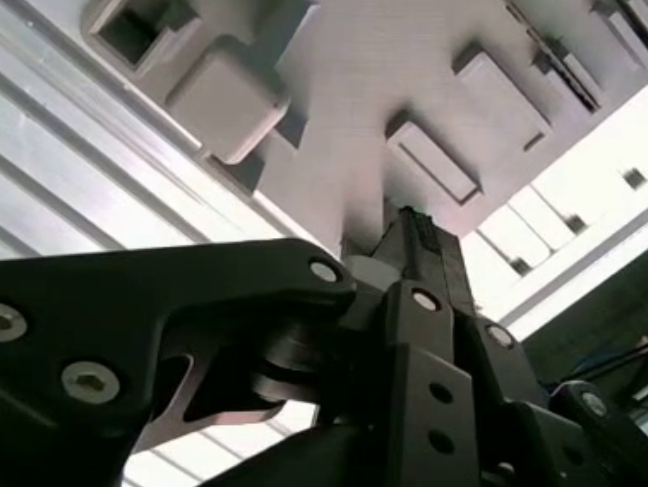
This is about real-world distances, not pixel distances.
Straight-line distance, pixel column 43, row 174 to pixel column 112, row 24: 0.113 m.
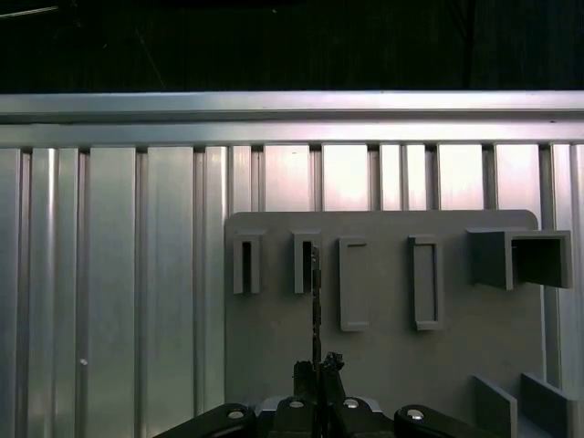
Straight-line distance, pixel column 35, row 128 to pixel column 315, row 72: 0.985 m.
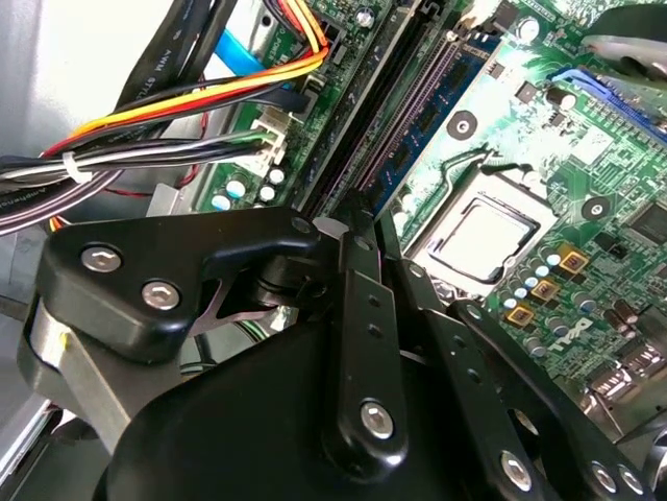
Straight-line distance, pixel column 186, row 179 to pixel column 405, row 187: 0.098 m.
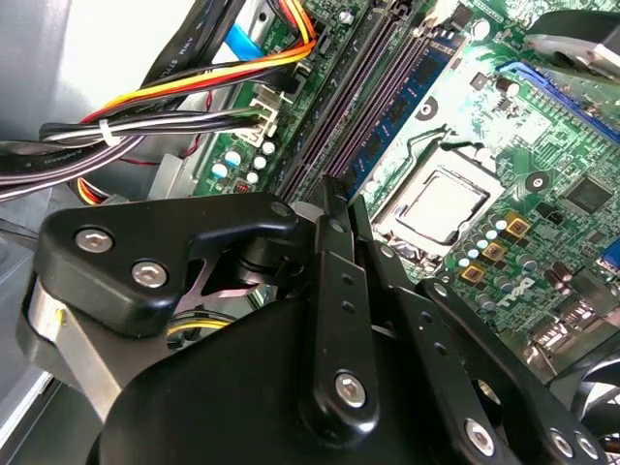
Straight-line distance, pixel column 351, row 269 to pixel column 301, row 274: 0.016 m.
